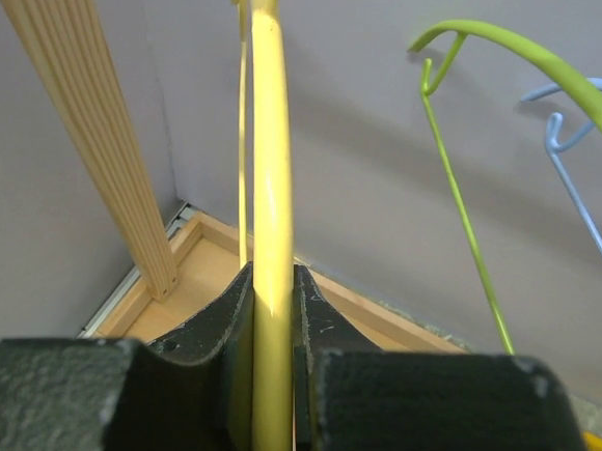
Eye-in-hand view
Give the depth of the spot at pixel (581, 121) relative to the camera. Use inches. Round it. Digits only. 12
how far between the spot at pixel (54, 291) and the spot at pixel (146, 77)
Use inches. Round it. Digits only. 11
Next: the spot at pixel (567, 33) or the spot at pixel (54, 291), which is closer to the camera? spot at pixel (567, 33)
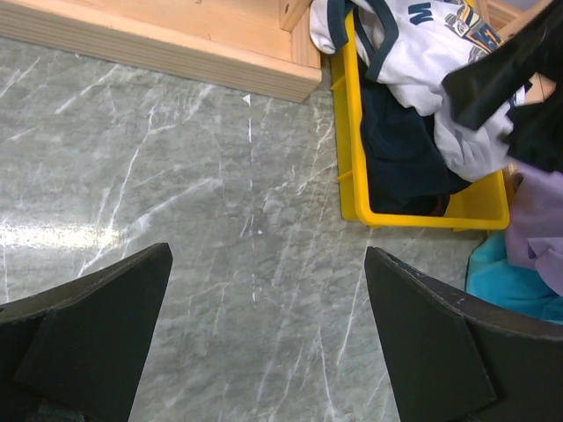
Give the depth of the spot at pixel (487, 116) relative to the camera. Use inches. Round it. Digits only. 9
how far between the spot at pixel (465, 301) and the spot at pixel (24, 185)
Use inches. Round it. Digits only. 14
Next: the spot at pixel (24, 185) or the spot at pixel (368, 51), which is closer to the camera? spot at pixel (24, 185)
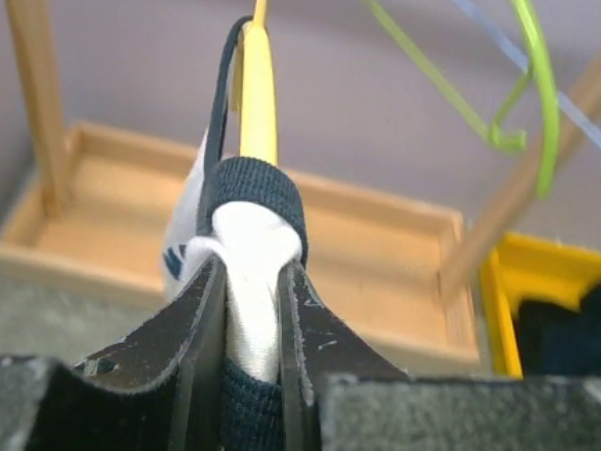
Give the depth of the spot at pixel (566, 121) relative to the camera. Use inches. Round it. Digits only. 20
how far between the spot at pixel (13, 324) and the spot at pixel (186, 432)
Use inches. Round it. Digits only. 24
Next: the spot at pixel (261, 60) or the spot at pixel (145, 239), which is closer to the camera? spot at pixel (261, 60)
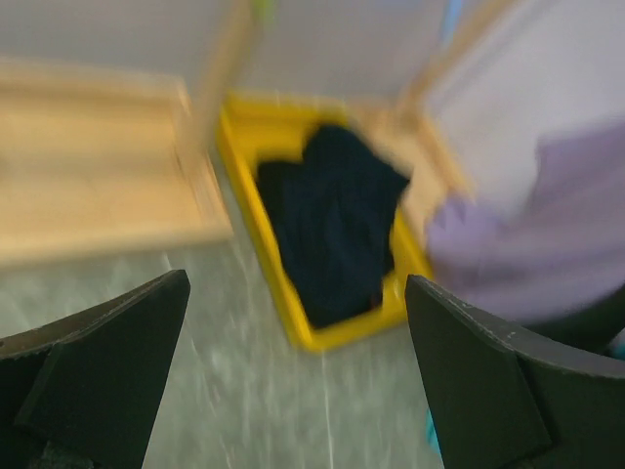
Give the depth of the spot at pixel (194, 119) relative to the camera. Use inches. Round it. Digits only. 18
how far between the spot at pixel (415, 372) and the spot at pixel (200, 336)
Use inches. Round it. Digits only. 13
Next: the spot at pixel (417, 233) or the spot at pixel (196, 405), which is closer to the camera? spot at pixel (196, 405)
